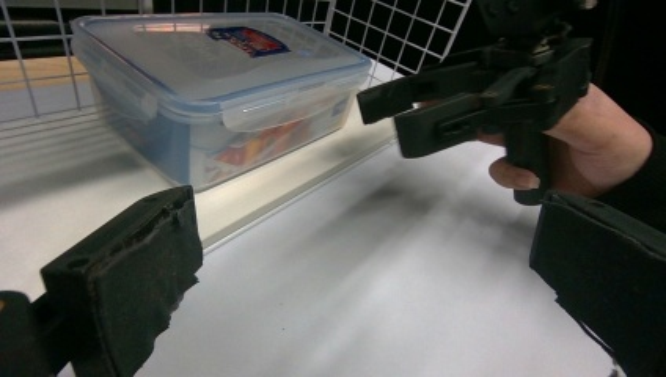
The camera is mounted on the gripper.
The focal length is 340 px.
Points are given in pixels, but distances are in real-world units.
Distance (the spot at pixel (522, 113), the spot at pixel (267, 208)): 16.3 centimeters
camera distance difference the spot at pixel (462, 150) vs the spot at pixel (522, 113): 24.6 centimeters
depth of the spot at pixel (550, 333): 22.5 centimeters
viewer distance to the spot at pixel (230, 159): 22.4 centimeters
measured depth of the spot at pixel (267, 208): 23.7 centimeters
the spot at pixel (299, 335)/the spot at pixel (417, 308) farther from lens: the spot at pixel (417, 308)
